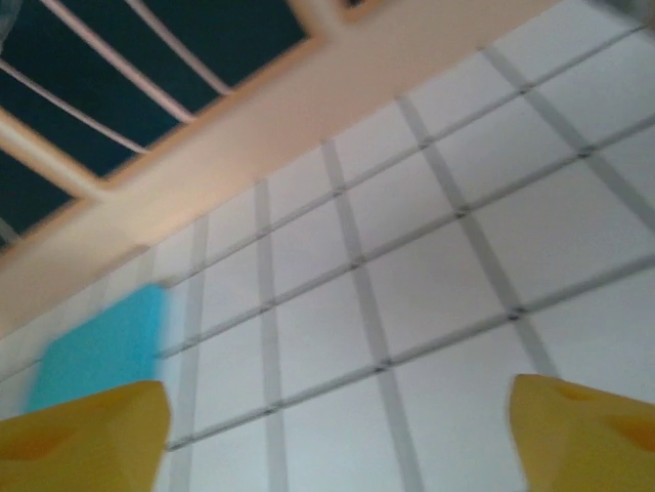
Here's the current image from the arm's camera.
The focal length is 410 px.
- how far is the paper box near (x=103, y=350) off the gripper centerline, left or right (cm)? Number only. Positive means right.
= -25.5
- How far past the fingertips, in the pointing direction, is the paper box near (x=103, y=350) (cm)? Number only.
= 28.6
